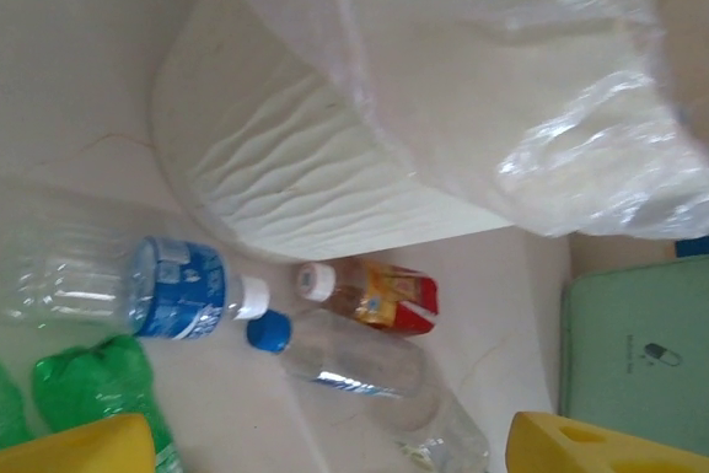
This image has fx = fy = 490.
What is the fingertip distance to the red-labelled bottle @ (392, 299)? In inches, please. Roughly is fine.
Approx. 12 in
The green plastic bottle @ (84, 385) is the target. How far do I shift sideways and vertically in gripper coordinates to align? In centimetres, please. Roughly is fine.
13 cm to the left and 10 cm down
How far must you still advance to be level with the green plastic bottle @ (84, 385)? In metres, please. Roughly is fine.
Approx. 0.13 m
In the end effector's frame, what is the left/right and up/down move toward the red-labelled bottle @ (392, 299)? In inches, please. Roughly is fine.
2 in to the right and 5 in down
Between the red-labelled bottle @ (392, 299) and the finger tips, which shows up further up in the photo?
The red-labelled bottle @ (392, 299)
